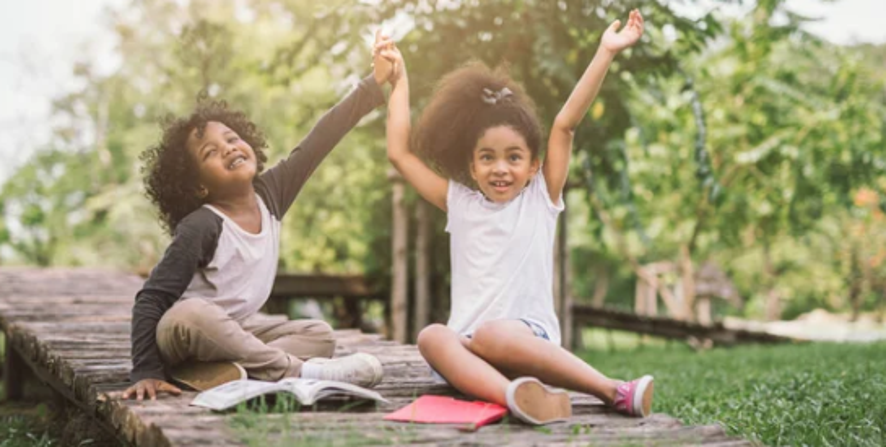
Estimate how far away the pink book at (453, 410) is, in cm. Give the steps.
Opposite edges: (385, 418), (506, 409)
Actual size: about 38.1 cm
Apparent size = sqrt((506 - 385)^2 + (418 - 409)^2) = 121 px
Focal length: about 860 px
Distance = focal length * actual size / apparent size = 860 * 38.1 / 121 = 270.8 cm
